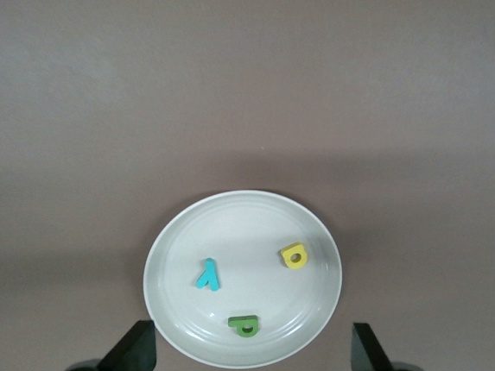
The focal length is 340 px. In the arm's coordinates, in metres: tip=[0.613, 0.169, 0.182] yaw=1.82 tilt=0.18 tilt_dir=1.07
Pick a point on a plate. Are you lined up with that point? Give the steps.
Plate: at (258, 225)
Spot straight below the gripper: (241, 225)
Offset right in the picture ~ 0.017 m
Offset up in the picture ~ -0.001 m
Picture right, in the arm's axes = (cos(yaw), sin(yaw)) = (cos(1.82), sin(1.82)) = (-0.247, 0.969)
Picture up, in the arm's axes = (-sin(yaw), cos(yaw)) = (-0.969, -0.247)
Move = offset right * picture right + offset up * picture up = 0.017 * (-0.247, 0.969) + (-0.001) * (-0.969, -0.247) = (-0.003, 0.017) m
Goal = tip + move = (0.613, 0.169) + (-0.003, 0.017) = (0.610, 0.186) m
Length of the move = sqrt((-0.003)**2 + 0.017**2) = 0.017 m
Lined up (within 0.02 m)? 0.017 < 0.02, so yes
